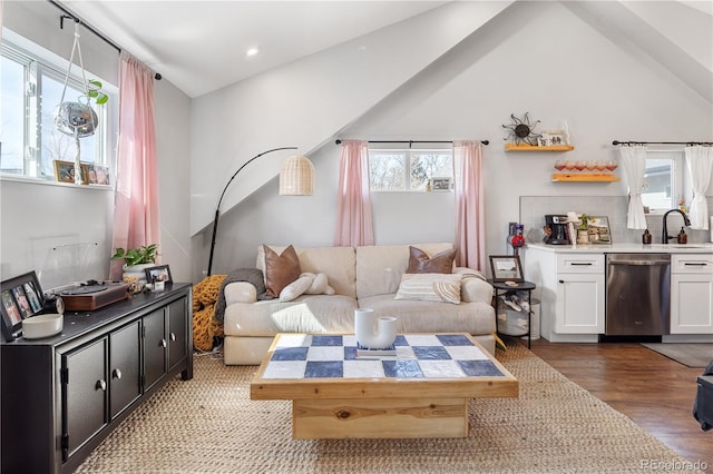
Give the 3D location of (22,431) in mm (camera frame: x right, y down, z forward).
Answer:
(-1297, 756, 1604)

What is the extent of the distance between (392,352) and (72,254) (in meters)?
1.97

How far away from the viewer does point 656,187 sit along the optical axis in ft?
14.6

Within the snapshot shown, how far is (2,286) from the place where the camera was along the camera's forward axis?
1728 millimetres

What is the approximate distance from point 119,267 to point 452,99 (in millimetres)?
3450

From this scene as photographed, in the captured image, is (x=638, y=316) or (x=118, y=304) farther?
(x=638, y=316)

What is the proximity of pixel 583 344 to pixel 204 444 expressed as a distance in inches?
130

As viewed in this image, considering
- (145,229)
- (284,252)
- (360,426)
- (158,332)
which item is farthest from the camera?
(284,252)

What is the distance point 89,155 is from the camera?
9.00ft

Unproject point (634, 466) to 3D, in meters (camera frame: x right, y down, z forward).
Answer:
(1.28, 1.06, 1.89)

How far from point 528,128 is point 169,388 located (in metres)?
4.03

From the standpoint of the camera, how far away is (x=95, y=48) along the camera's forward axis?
268 centimetres

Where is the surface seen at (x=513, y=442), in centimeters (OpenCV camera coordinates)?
(79, 104, 209)

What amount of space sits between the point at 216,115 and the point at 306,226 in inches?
56.0

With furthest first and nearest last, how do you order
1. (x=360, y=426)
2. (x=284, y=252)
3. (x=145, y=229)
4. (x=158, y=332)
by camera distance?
(x=284, y=252)
(x=145, y=229)
(x=158, y=332)
(x=360, y=426)

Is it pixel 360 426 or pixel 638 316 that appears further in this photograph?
pixel 638 316

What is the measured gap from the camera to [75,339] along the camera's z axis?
174cm

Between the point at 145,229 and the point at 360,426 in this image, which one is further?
the point at 145,229

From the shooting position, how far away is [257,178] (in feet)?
13.2

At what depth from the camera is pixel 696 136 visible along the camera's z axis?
4.36 m

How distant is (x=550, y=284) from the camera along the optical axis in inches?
151

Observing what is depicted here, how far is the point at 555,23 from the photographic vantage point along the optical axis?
430 centimetres

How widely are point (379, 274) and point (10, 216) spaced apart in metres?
2.70
